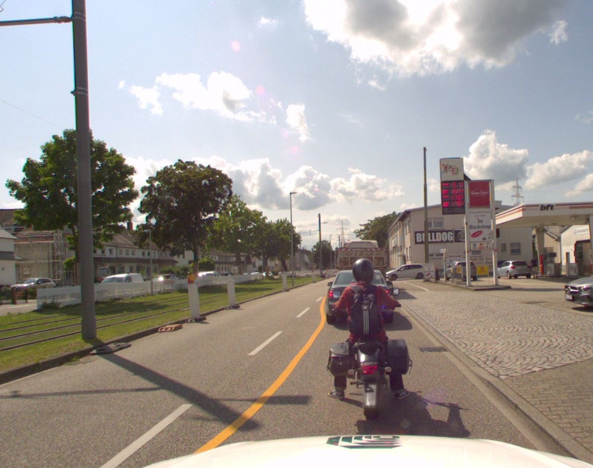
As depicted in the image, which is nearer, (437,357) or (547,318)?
(437,357)

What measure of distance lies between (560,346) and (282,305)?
1293 cm

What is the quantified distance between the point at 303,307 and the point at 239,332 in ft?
20.3

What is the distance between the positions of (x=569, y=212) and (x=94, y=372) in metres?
28.0

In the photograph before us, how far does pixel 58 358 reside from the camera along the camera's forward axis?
889 cm

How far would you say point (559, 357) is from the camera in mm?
6259

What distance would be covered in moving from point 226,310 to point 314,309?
13.1ft

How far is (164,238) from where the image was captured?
40443 millimetres

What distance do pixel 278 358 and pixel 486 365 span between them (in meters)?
3.43

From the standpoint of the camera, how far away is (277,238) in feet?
249

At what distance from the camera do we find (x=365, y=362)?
173 inches

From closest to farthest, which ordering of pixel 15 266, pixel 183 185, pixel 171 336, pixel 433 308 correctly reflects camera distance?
pixel 171 336 < pixel 433 308 < pixel 183 185 < pixel 15 266

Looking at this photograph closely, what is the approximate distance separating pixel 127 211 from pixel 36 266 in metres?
30.9

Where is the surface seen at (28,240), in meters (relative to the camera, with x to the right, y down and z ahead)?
(-28.33, 0.96, 52.76)

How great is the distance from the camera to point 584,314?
1039 cm

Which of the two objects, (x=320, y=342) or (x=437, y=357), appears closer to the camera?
(x=437, y=357)

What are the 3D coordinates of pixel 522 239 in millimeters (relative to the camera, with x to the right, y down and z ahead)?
(30083, 750, 55876)

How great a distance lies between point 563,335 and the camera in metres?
7.74

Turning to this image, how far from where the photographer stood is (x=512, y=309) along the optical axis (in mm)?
12570

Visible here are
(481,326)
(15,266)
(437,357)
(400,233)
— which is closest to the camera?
(437,357)

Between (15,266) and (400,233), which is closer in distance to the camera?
(15,266)

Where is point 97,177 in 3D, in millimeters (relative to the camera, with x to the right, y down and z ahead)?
(-10282, -2862, 25666)

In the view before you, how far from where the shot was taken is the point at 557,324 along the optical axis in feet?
29.7
